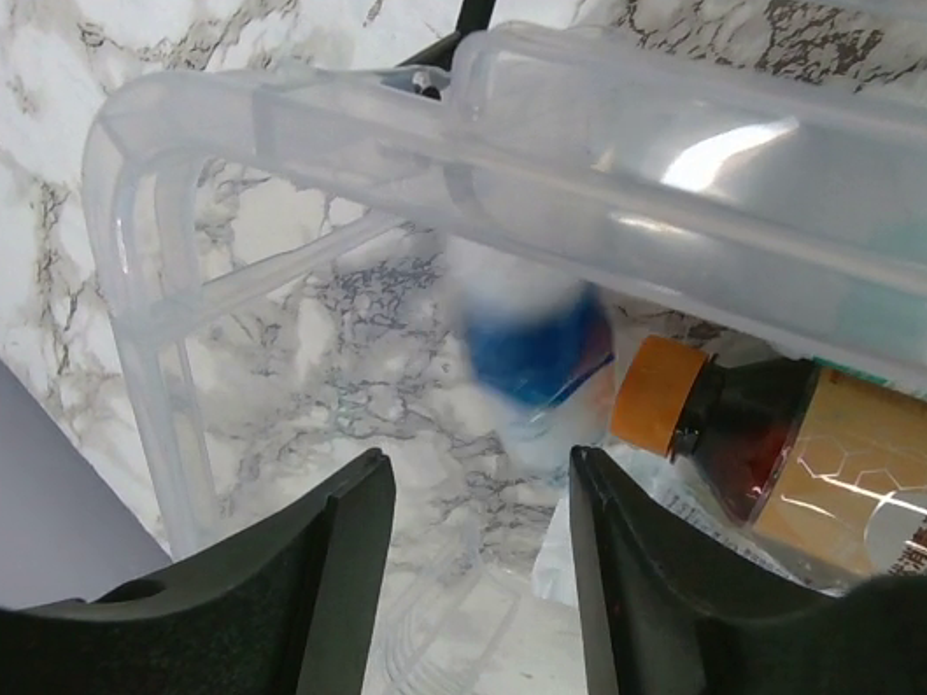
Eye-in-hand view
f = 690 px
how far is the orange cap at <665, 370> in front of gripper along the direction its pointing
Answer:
~24 mm.
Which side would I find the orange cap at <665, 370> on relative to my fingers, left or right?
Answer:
Right.
